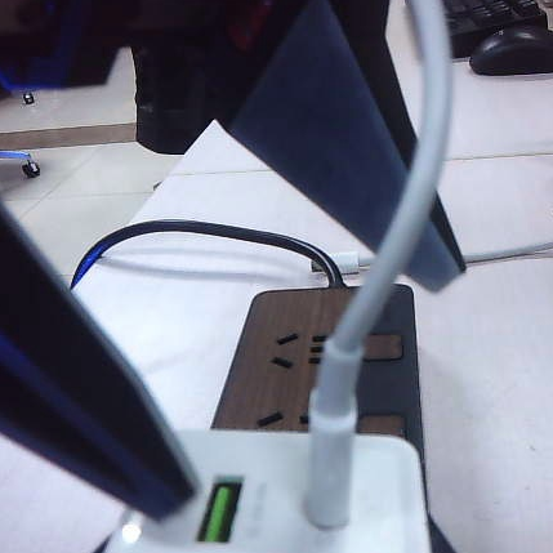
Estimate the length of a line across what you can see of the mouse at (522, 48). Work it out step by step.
Physical size ≈ 4.5 cm
Opposite edges: (521, 26), (524, 73)
Size in pixels = √((524 - 521)² + (73 - 26)²) = 47 px
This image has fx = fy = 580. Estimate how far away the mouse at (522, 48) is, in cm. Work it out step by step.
Distance = focal length · physical size / size in pixels = 580 · 4.5 / 47 = 55.5 cm
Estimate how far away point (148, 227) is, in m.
0.365
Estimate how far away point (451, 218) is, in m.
0.362
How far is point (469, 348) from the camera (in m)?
0.263
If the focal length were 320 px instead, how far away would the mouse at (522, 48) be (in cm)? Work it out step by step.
Distance = focal length · physical size / size in pixels = 320 · 4.5 / 47 = 30.6 cm
